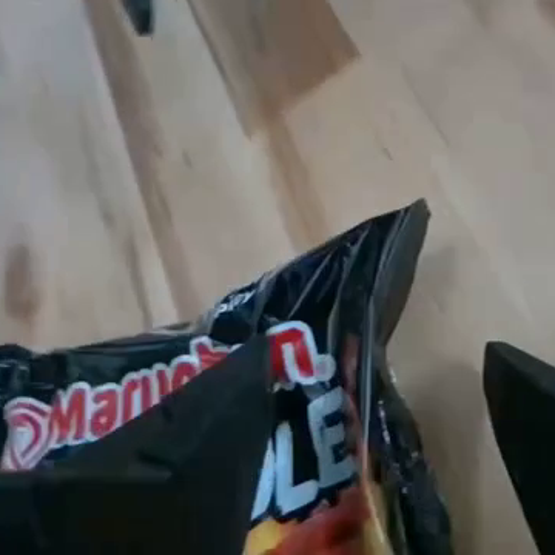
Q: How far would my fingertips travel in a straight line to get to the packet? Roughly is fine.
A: 1 in
